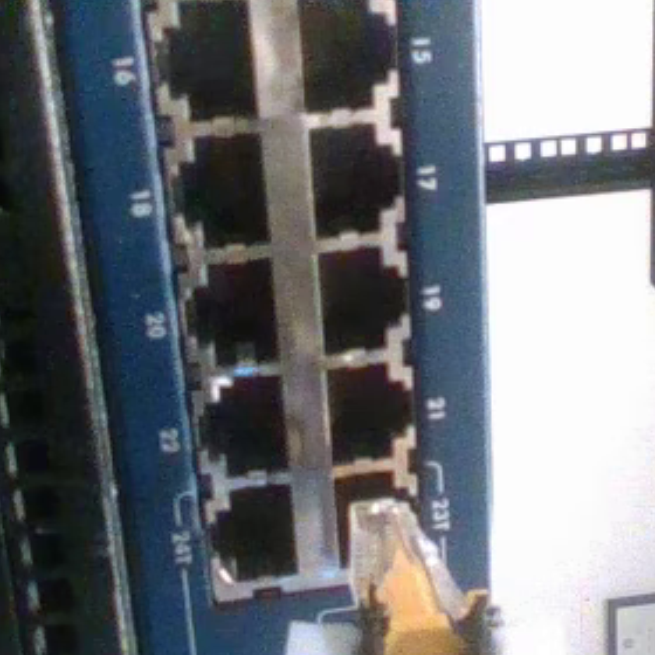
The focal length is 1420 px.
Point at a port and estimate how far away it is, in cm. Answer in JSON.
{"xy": [356, 171], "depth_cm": 15.8}
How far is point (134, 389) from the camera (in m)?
0.160
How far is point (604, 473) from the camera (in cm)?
437.1
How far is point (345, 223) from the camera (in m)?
0.160
